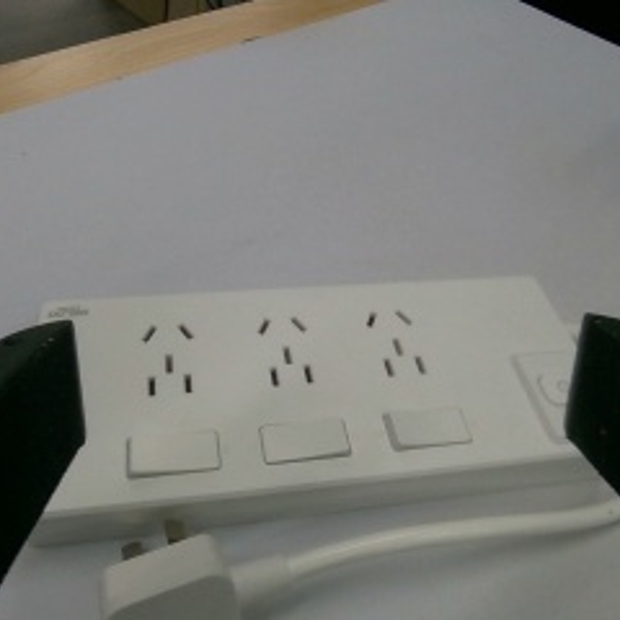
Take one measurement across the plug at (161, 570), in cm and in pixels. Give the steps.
Physical size ≈ 3.3 cm
Opposite edges: (107, 570), (228, 570)
Apparent size = 228 − 107 = 121 px
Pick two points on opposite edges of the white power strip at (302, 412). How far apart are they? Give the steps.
Physical size ≈ 8.7 cm
Opposite edges: (290, 289), (312, 510)
Apparent size = √((312 − 290)² + (510 − 289)²) = 222 px
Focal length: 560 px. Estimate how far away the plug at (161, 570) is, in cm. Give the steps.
Distance = focal length × physical size / apparent size = 560 × 3.3 / 121 = 15.3 cm
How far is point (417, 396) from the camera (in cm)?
20.4
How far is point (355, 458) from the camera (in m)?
0.187
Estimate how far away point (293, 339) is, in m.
0.216
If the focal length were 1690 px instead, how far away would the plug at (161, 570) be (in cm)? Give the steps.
Distance = focal length × physical size / apparent size = 1690 × 3.3 / 121 = 46.1 cm
